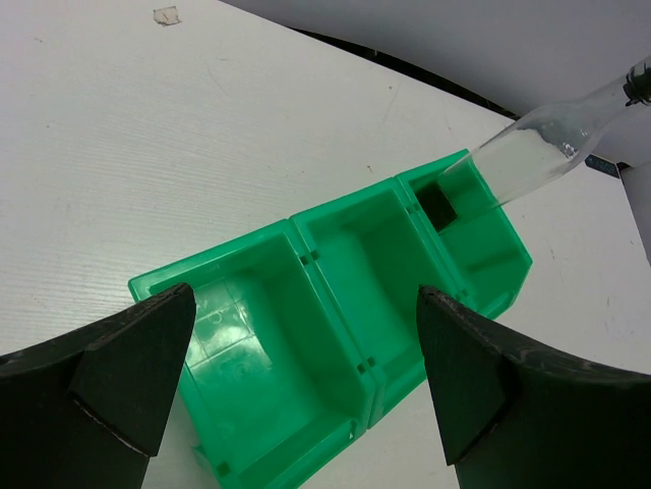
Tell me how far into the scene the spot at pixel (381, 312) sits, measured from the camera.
I'd estimate 15.9 in.
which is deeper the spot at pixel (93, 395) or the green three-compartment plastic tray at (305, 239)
The green three-compartment plastic tray at (305, 239) is further away.
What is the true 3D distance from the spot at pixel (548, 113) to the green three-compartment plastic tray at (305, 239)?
8.0 in or so.
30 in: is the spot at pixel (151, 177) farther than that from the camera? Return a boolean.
False
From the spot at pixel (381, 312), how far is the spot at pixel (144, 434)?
Approximately 12.5 in.
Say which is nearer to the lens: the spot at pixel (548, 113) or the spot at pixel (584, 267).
The spot at pixel (548, 113).
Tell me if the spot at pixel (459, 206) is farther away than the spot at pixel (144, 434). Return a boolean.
True
